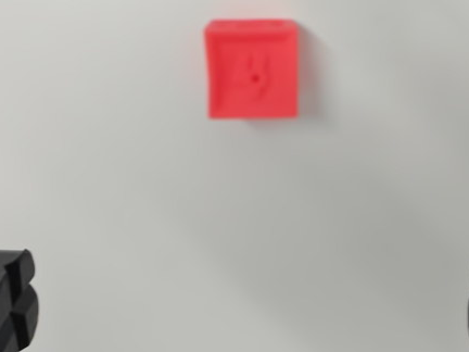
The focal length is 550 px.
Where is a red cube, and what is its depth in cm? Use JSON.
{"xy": [252, 53], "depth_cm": 32.0}
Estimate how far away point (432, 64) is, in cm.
37.0
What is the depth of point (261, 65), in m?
0.321
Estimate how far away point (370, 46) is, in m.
0.366
